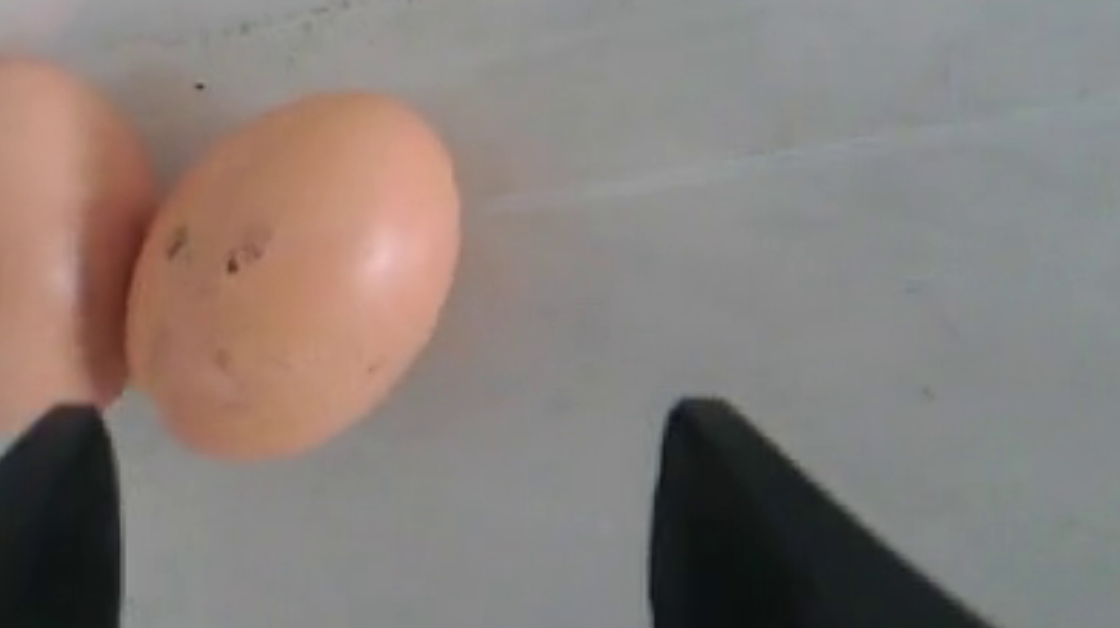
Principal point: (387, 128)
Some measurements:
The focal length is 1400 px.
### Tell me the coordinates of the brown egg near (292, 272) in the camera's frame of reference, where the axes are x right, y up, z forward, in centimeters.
(-1.2, -1.9, 17.9)

